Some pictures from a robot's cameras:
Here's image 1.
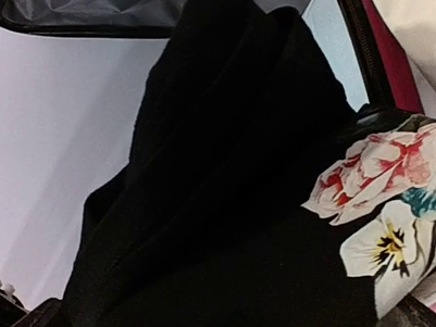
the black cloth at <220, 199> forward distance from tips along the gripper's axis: 4.8 centimeters
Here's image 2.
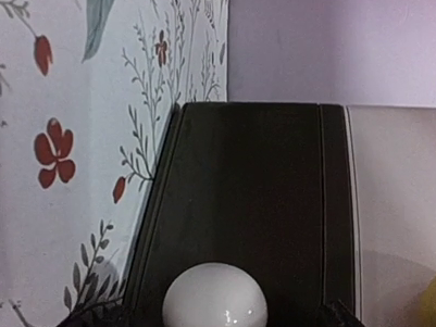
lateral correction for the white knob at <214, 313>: left: 0.3 centimeters
